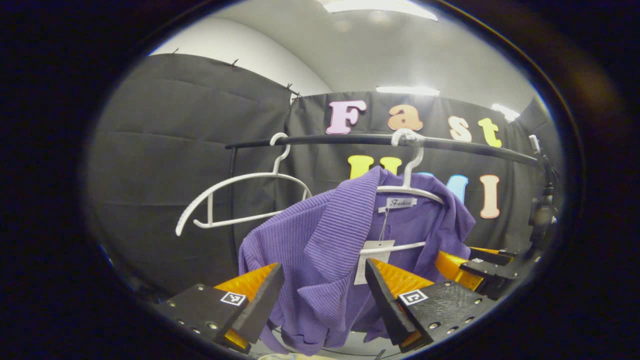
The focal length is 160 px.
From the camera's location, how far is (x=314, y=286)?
13.7 centimetres

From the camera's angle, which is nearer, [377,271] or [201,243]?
[377,271]

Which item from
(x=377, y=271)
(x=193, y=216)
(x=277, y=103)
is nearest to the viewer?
(x=377, y=271)

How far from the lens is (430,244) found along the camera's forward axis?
18.6cm

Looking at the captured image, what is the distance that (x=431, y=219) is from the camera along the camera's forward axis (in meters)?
0.193

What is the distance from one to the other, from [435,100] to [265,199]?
150.9 centimetres

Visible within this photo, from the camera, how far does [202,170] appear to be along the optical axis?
0.722 metres

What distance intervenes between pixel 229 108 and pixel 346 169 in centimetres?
91.6

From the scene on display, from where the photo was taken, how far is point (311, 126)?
1142mm

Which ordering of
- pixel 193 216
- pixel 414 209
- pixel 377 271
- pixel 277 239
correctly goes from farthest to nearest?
pixel 193 216 > pixel 414 209 > pixel 277 239 > pixel 377 271

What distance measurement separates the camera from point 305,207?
168 millimetres

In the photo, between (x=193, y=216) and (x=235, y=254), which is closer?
(x=235, y=254)

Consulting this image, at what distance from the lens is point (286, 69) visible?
1.585 m

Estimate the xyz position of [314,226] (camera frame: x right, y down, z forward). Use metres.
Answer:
(-0.007, 0.054, 0.166)

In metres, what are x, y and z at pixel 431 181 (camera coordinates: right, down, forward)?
(0.157, -0.001, 0.186)

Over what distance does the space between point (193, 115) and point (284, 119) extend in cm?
76.0

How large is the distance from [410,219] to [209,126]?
3.460 ft

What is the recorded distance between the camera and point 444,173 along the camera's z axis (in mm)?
732

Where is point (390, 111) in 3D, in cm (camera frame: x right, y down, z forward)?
(49.9, -57.3, 95.4)

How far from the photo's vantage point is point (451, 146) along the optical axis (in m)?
0.170

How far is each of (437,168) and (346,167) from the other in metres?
0.582

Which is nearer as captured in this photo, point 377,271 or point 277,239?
point 377,271

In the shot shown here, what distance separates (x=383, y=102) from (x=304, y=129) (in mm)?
652
